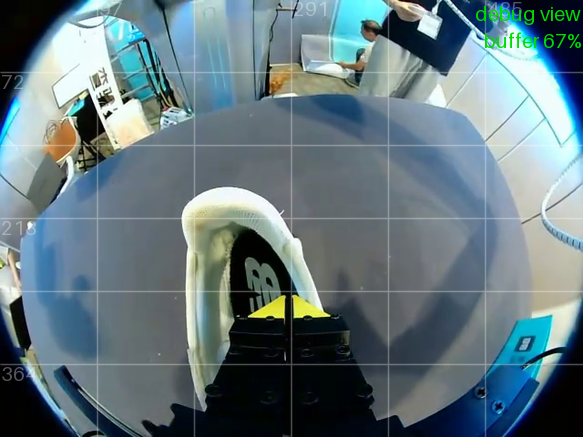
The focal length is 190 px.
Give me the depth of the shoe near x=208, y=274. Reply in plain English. The depth is 4 inches.
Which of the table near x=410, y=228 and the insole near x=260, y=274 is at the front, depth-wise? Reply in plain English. Closer: the insole
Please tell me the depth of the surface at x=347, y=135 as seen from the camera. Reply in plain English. I'd say 10 inches.
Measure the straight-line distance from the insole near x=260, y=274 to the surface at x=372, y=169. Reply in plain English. Roughly 8 inches.
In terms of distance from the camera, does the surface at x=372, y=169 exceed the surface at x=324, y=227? Yes
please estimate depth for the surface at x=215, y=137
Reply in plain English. The surface at x=215, y=137 sits about 9 inches away.
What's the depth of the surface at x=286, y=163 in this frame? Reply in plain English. 9 inches, roughly.
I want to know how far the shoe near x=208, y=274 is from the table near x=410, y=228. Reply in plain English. The distance is about 9 inches.
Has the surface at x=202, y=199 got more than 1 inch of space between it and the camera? Yes
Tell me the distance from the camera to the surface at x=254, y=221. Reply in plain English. Its depth is about 3 inches.
